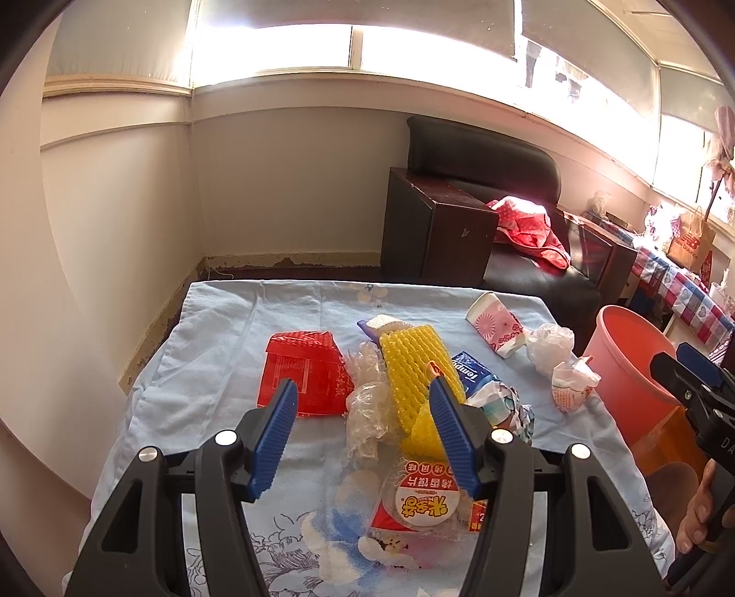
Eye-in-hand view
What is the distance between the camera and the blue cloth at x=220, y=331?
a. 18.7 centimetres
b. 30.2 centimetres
b. 30.2 centimetres
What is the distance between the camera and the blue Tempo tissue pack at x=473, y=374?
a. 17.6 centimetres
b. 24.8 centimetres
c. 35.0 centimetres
b. 24.8 centimetres
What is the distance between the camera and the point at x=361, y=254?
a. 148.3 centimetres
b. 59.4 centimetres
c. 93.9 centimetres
a. 148.3 centimetres
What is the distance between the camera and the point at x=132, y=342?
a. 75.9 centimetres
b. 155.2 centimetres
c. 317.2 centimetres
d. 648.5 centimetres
a. 75.9 centimetres
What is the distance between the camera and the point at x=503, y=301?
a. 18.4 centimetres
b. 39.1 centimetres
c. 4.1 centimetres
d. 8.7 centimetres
b. 39.1 centimetres
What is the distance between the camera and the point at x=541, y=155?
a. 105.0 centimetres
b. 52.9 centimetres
a. 105.0 centimetres
